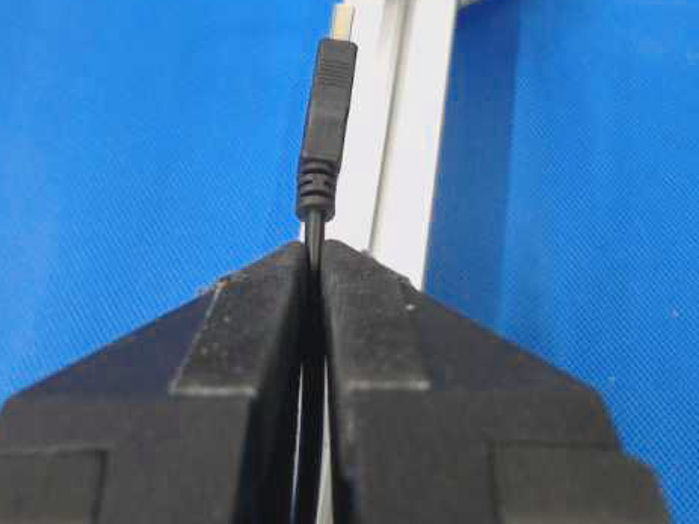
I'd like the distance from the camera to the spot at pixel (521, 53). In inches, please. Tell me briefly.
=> Its depth is about 10.8 in.
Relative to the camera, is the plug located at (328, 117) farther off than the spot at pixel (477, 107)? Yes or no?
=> No
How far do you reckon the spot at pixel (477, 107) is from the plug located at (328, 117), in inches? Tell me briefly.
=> About 4.8 in, straight-line.
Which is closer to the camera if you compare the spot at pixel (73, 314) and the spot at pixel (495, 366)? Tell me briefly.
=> The spot at pixel (495, 366), it seems.
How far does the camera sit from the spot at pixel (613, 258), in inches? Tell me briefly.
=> 9.7 in, roughly.
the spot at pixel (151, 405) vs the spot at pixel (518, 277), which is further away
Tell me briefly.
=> Looks like the spot at pixel (518, 277).
